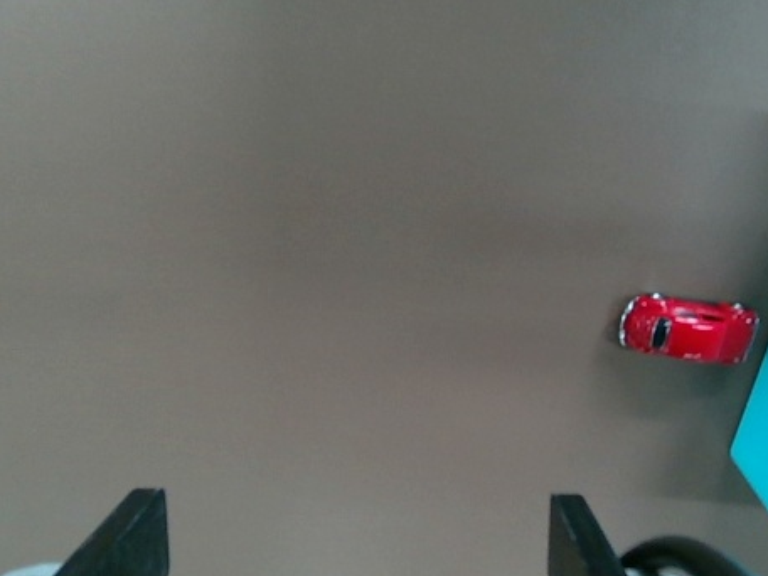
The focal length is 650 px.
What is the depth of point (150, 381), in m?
0.52
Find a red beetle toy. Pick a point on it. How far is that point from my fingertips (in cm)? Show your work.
Where the fingertips would meet: at (363, 506), depth ≈ 16.4 cm
Red beetle toy: at (681, 329), depth ≈ 49.5 cm
Ahead = object depth − fingertip depth = 49.5 − 16.4 = 33.1 cm
Right of the fingertips ≈ 22.0 cm
Down from the fingertips ≈ -1.4 cm
Straight-line distance = √(ahead² + right² + down²) = √(33.1² + 22.0² + (-1.4)²) = 39.8 cm
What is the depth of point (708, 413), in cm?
55.2
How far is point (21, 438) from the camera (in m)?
0.53
